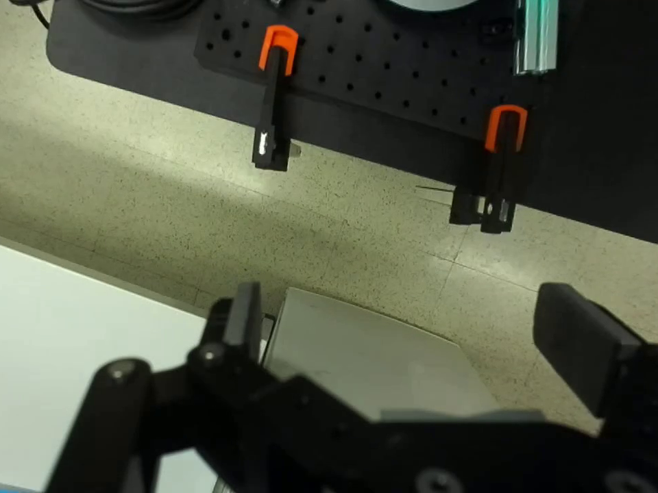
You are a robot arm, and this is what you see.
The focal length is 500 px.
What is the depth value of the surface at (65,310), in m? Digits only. 0.652
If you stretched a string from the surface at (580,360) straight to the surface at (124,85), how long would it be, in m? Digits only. 0.444
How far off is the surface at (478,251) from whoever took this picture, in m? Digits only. 1.379
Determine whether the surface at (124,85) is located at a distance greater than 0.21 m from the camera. Yes
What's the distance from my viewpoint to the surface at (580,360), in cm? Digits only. 14.0
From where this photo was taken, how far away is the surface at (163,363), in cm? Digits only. 66.5
